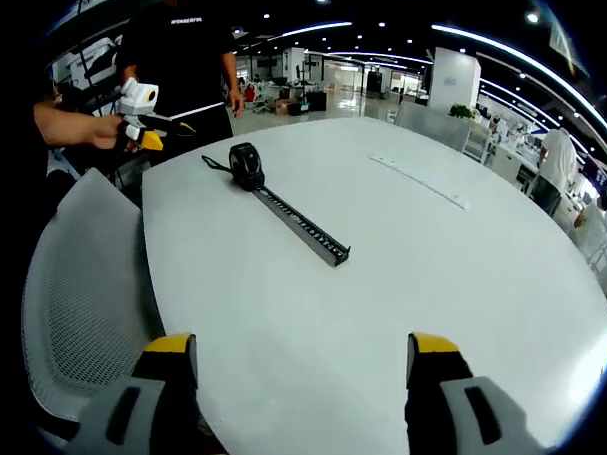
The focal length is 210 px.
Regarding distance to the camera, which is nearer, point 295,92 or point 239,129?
point 239,129

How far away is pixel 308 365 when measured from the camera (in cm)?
17.6

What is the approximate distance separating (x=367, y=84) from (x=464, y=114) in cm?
339.8

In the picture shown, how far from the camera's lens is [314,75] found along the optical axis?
4.81 m

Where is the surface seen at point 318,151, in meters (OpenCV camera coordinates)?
(0.044, -0.223, 0.590)

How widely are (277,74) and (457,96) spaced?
4.83 metres

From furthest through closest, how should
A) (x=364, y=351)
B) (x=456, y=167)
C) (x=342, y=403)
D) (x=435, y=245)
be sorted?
(x=456, y=167) > (x=435, y=245) > (x=364, y=351) > (x=342, y=403)

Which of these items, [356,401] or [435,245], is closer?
[356,401]

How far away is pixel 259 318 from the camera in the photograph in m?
0.21

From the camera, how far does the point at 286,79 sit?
4.52 m

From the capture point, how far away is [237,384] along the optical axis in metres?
0.16

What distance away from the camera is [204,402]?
5.31 inches

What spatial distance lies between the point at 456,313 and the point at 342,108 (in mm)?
5119

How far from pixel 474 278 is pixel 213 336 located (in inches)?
14.95

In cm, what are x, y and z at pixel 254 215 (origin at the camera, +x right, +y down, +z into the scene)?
(-8.3, -2.1, 35.3)

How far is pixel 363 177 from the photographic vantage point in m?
0.47

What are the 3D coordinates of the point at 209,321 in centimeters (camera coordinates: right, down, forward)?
(-10.8, 10.7, 20.7)

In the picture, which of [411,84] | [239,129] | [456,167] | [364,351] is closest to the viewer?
[364,351]

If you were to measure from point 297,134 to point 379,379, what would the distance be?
76.0cm

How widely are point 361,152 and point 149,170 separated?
0.69 meters

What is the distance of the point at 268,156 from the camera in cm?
55.6

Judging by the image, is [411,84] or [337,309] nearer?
[337,309]

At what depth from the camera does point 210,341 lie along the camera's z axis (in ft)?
0.62
